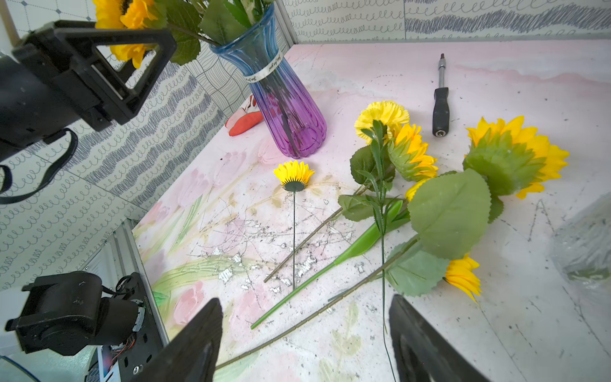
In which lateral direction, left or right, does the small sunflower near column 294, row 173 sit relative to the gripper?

left

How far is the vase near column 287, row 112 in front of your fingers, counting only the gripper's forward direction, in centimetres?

30cm

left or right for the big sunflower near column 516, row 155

right

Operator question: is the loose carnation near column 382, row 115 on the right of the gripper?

yes

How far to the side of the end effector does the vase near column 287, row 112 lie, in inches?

1in to the left

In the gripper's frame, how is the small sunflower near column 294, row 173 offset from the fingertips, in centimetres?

2cm to the left; 5cm down; 27cm forward

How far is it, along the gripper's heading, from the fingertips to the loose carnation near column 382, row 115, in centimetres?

26cm

